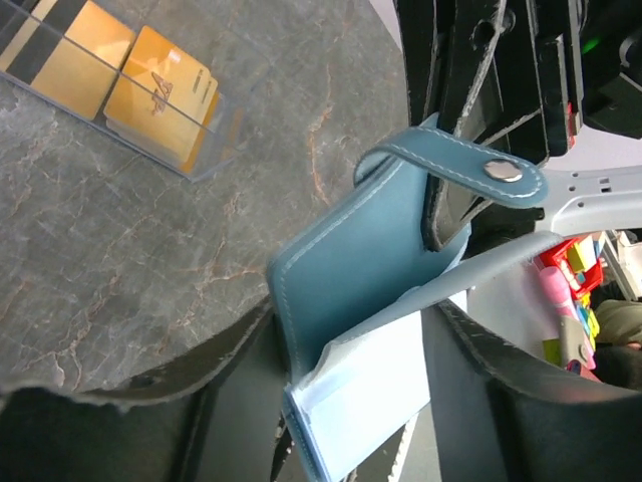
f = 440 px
From the camera's point of view, is the surface at 122,55 or the surface at 474,206 farther away? Reply in plain English. Comparing how far the surface at 474,206 and the surface at 122,55 are from the camera, the farther is the surface at 122,55.
Judge whether the surface at 501,170 lies more than 2.7 inches away from the camera. yes
What's the range from the camera to the surface at 117,334? Measure in inches. No need to be exact. Reply in plain English. In this image, the depth of the surface at 117,334 is roughly 11 inches.
From where this photo was taken, how far away is the surface at 300,27? Measure in inches. No need to be exact. Reply in plain English. The surface at 300,27 sits 19 inches from the camera.
